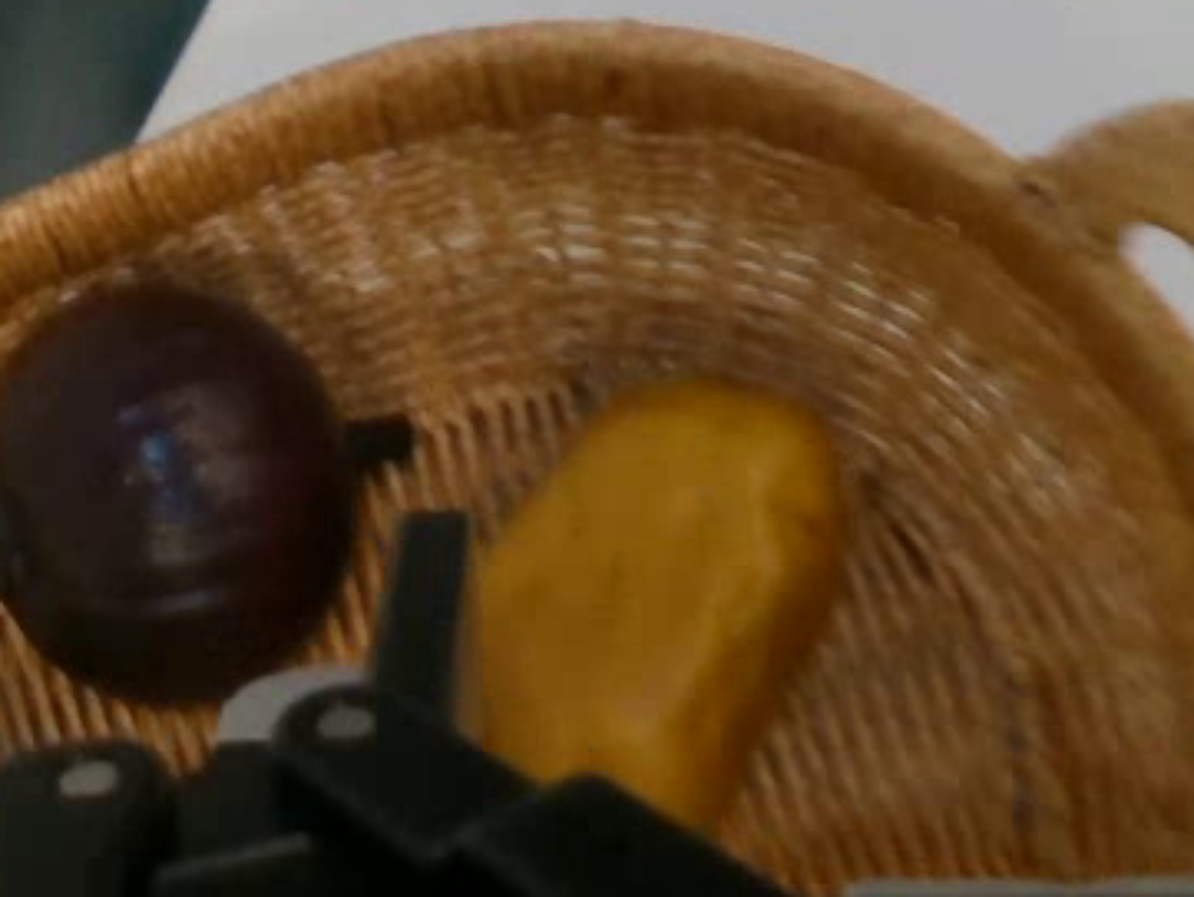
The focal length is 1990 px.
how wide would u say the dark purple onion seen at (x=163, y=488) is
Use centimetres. The breadth of the dark purple onion seen at (x=163, y=488) is about 8 cm.
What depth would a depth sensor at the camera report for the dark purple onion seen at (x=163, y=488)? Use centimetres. The photo places the dark purple onion seen at (x=163, y=488) at a depth of 35 cm.
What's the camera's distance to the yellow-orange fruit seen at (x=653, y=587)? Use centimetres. Relative to the camera, the yellow-orange fruit seen at (x=653, y=587) sits at a depth of 34 cm.
